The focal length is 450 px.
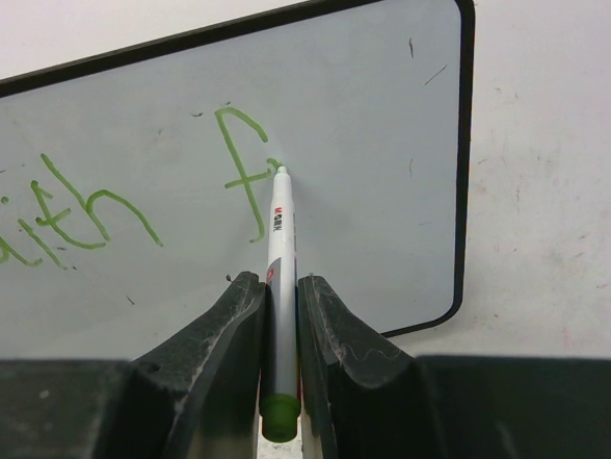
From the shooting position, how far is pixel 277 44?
17.2 cm

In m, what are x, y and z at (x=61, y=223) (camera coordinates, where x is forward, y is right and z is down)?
(0.206, -0.114, -0.003)

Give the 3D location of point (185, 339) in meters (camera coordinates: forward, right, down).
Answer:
(0.086, -0.023, 0.021)

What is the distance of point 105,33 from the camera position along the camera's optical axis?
0.505 metres

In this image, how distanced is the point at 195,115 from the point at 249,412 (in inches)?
5.09

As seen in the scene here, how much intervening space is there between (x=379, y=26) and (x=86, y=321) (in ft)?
0.697

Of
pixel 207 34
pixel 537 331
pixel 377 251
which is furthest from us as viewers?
pixel 537 331

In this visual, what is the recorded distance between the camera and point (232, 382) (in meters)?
0.062

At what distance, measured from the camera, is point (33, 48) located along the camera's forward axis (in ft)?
1.658

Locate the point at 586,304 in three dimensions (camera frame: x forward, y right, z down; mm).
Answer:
(316, 194, 52)

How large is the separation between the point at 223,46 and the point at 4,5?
0.558m

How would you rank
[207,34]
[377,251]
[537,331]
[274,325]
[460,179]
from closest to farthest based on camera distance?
[274,325] → [207,34] → [460,179] → [377,251] → [537,331]

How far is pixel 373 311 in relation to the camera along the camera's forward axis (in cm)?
27.0

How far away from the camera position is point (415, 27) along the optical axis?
17.5 cm

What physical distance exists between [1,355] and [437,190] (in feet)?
0.861

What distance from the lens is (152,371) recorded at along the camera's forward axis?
68mm

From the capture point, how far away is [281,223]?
0.178m

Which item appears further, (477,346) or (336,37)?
(477,346)

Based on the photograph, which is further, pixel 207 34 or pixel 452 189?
pixel 452 189

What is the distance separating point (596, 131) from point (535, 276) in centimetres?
14.8

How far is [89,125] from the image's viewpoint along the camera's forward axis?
0.180 metres

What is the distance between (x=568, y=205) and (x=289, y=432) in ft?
1.086

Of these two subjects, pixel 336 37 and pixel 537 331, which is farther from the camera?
pixel 537 331
